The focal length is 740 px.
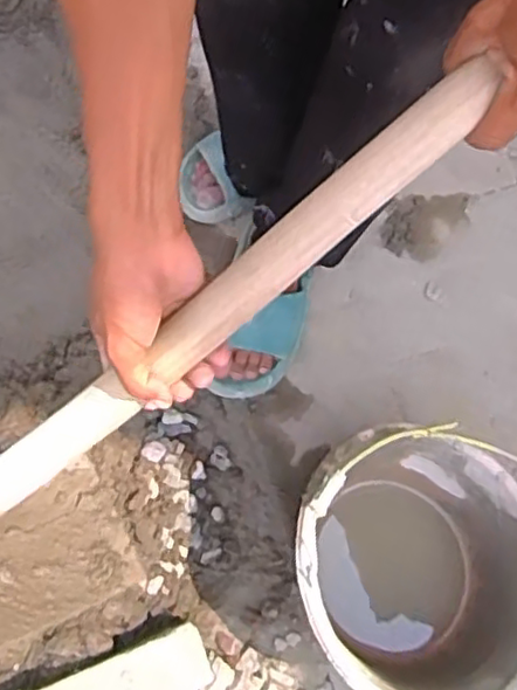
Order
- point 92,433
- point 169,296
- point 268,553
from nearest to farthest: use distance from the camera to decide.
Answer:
1. point 169,296
2. point 92,433
3. point 268,553

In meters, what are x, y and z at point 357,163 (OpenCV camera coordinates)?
(0.060, -0.111, 0.452)

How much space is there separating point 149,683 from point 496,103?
2.470 feet

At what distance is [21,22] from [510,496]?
115.3 cm

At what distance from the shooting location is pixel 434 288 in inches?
44.74

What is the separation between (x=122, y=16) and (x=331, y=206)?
0.166 metres

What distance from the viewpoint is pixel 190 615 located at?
3.214ft

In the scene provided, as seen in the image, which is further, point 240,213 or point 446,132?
point 240,213

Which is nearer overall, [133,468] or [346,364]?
[133,468]

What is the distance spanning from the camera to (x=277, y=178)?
0.912 metres

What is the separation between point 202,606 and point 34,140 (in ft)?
2.759

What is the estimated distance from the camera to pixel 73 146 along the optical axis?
4.249 feet

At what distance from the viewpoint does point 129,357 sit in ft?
1.547

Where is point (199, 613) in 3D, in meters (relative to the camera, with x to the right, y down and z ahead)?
(-0.077, 0.344, 0.978)

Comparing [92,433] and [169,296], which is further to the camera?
[92,433]

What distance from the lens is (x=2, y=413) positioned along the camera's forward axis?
3.295 ft

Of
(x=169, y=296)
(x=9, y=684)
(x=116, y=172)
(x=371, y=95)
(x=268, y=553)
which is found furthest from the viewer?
(x=268, y=553)

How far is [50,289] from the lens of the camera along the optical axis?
3.962 feet

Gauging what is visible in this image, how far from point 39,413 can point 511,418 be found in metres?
0.654

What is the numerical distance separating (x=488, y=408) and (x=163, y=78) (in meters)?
0.801

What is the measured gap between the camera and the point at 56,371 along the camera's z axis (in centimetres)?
112.7

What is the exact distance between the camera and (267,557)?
100.7cm

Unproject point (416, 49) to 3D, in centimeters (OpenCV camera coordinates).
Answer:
(12.7, -23.7, 59.2)
